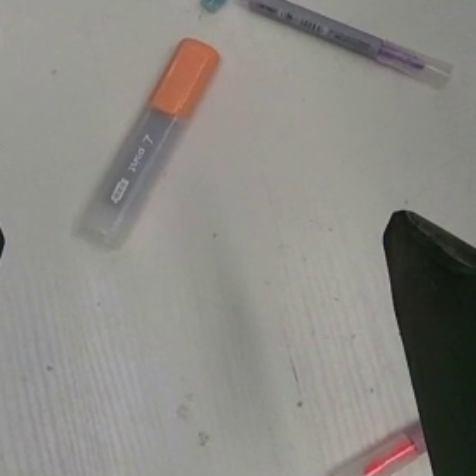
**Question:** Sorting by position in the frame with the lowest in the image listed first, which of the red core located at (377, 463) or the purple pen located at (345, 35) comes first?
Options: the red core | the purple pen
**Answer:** the red core

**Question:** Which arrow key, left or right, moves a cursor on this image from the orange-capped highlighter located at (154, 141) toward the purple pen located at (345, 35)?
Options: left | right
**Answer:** right

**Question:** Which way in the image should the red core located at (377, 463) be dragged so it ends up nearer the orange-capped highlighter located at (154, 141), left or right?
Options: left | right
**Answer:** left

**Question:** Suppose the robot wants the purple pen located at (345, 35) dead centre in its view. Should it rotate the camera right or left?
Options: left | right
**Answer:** right

